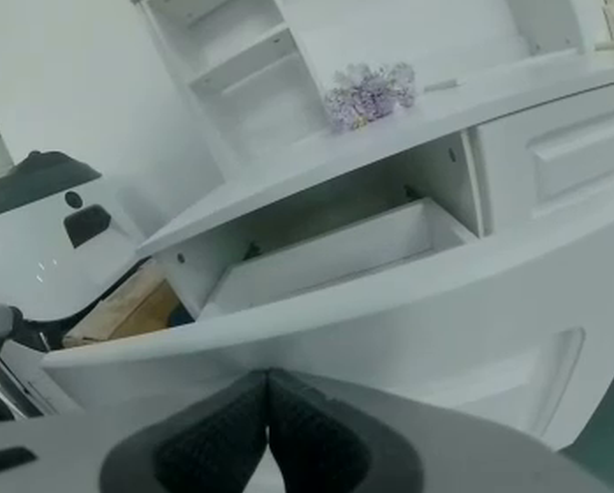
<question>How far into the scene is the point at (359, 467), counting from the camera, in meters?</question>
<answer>0.057m</answer>
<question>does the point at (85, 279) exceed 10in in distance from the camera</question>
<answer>Yes</answer>
